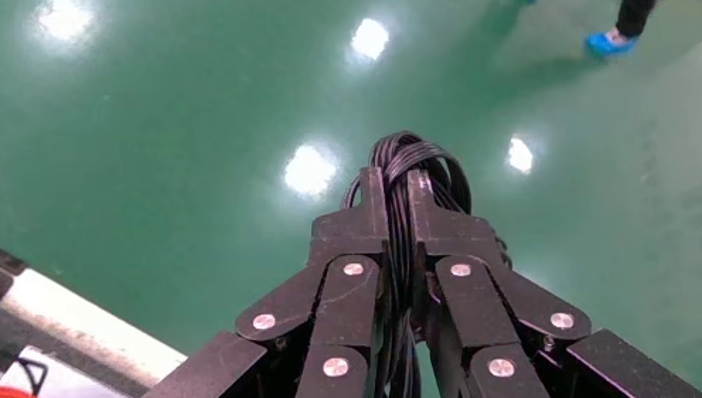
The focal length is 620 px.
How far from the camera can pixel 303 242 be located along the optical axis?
1.68m

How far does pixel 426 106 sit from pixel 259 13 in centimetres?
70.7

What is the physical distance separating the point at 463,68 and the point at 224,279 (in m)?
1.53

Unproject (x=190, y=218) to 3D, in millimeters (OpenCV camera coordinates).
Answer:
(-392, 48, 1512)

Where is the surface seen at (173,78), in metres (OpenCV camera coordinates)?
(-0.483, -0.328, 1.671)

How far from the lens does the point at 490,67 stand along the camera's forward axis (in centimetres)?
271.4

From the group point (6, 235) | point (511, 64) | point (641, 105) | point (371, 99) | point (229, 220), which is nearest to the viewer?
point (6, 235)

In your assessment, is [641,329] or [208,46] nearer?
[208,46]

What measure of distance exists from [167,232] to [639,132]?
9.257ft

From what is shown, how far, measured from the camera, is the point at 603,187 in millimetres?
2837

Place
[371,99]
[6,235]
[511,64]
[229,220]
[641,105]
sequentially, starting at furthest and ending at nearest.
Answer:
[641,105], [511,64], [371,99], [229,220], [6,235]

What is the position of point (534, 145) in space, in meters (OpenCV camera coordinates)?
(0.787, -0.232, 2.643)

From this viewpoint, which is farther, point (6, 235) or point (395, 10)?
point (395, 10)

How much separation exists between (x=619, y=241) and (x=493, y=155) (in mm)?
773

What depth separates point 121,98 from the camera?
1549mm

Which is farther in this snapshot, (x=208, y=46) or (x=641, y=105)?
(x=641, y=105)

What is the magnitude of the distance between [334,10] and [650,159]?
203.6 centimetres

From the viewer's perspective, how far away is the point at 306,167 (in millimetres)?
1808

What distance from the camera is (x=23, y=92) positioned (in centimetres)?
140.2

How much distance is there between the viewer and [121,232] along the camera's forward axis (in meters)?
1.39

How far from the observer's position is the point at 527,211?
2387 millimetres

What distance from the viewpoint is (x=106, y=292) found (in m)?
1.31

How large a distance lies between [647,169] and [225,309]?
8.523ft
